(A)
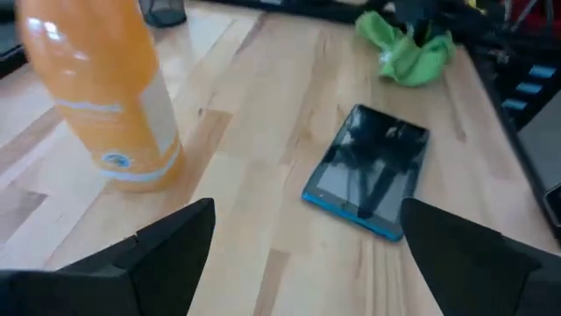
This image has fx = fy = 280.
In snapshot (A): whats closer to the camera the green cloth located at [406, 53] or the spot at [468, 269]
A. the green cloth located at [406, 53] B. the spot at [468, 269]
B.
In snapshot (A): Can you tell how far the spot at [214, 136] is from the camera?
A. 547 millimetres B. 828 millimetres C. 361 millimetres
C.
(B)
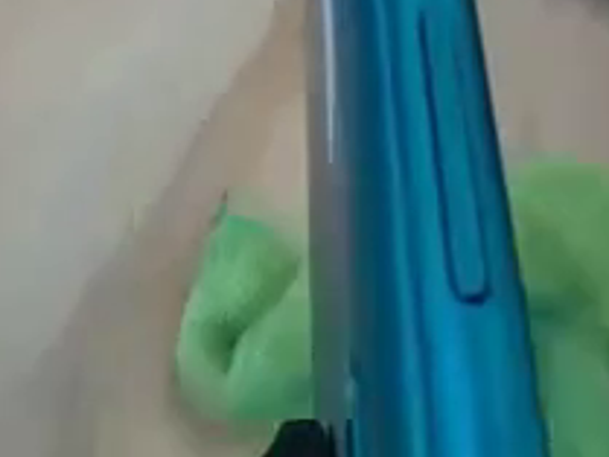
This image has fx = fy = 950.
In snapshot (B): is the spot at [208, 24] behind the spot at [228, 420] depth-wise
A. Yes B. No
A.
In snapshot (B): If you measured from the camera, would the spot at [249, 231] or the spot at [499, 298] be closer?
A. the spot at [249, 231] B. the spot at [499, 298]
B.
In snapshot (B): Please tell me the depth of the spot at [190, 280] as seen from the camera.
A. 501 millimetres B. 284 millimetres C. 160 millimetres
B.
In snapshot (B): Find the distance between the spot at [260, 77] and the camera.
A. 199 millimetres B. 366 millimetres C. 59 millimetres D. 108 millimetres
B.
